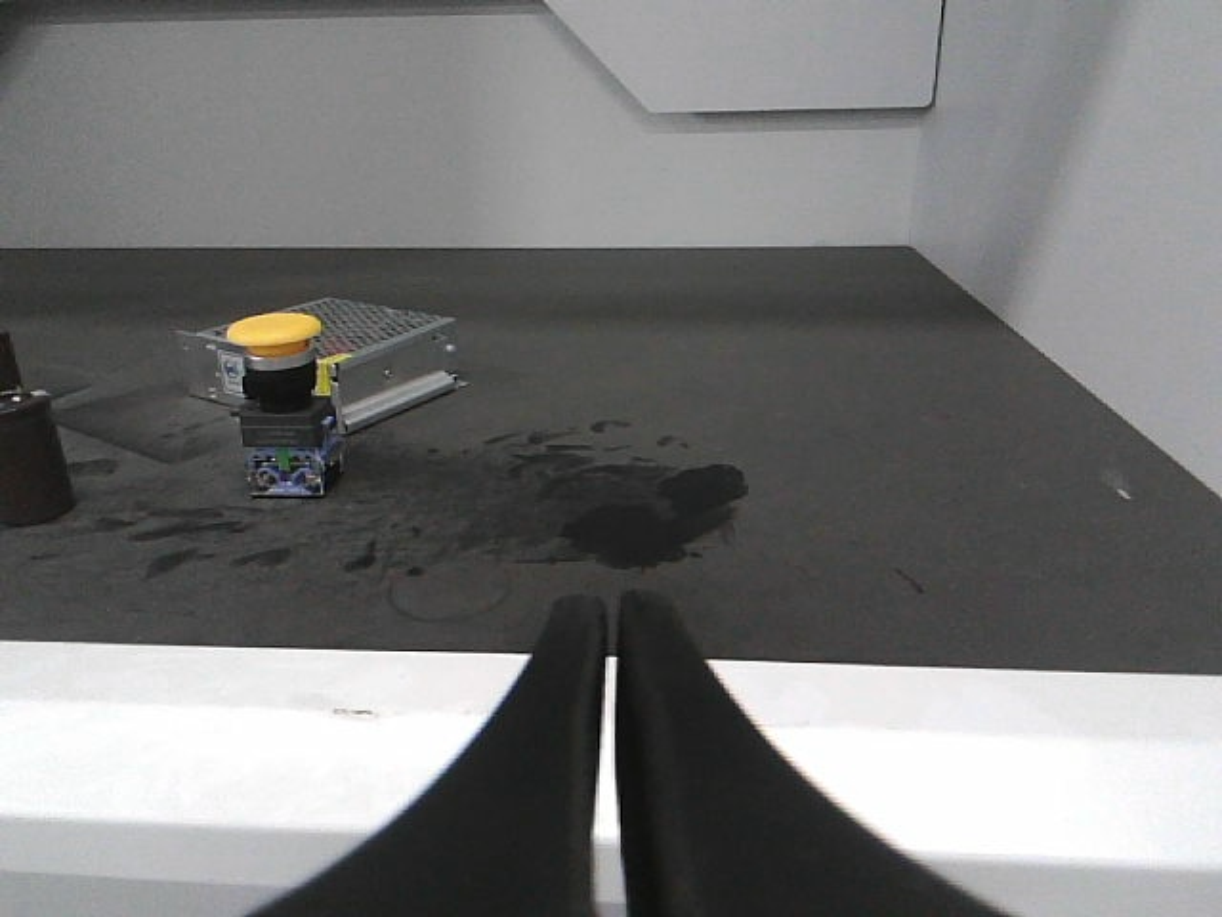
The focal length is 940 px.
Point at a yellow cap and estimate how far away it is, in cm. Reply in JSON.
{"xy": [277, 333], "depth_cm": 39.6}
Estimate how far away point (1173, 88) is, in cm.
45.4
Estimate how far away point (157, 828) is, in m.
0.226
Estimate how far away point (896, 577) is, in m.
0.348
